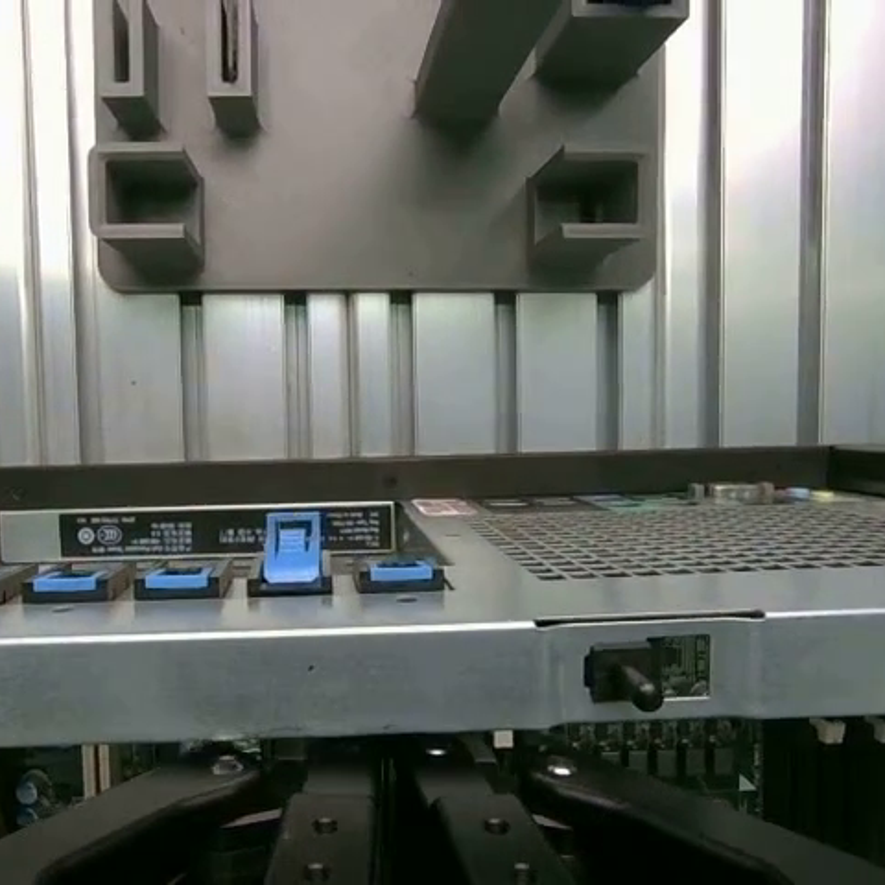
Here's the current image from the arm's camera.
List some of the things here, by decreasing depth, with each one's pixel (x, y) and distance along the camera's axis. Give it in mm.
gray plastic mounting panel: [340, 185]; 269 mm
blue latch: [294, 541]; 146 mm
blue latch: [393, 572]; 132 mm
blue latch: [168, 578]; 131 mm
blue latch: [61, 581]; 130 mm
black toggle switch: [625, 672]; 108 mm

